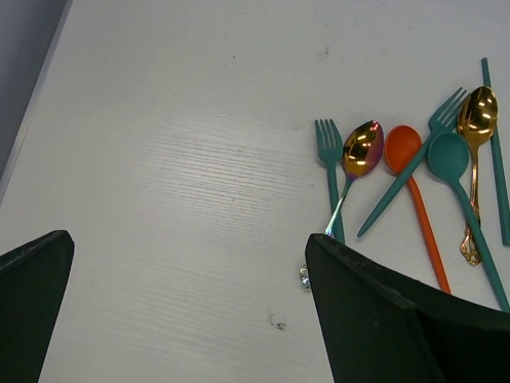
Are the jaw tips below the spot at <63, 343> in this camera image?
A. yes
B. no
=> B
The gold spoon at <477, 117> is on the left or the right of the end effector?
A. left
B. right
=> B
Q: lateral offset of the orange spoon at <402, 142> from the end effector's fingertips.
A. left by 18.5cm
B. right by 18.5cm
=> B
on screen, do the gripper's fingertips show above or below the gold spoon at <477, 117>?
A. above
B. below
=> B
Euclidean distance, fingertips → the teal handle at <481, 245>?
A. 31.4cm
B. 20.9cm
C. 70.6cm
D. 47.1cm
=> A
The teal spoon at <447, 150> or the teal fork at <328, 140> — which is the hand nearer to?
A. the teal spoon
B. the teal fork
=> B
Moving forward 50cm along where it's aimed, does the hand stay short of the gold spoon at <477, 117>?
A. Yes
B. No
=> B
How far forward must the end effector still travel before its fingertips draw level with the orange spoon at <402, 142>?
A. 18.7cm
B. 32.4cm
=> A
